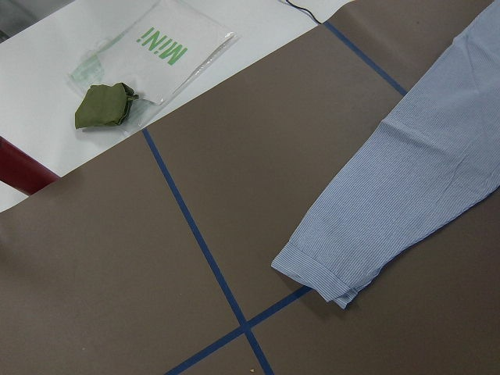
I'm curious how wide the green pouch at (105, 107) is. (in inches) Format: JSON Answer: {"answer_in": 5}
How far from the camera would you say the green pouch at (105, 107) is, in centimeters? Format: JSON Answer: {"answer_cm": 81}
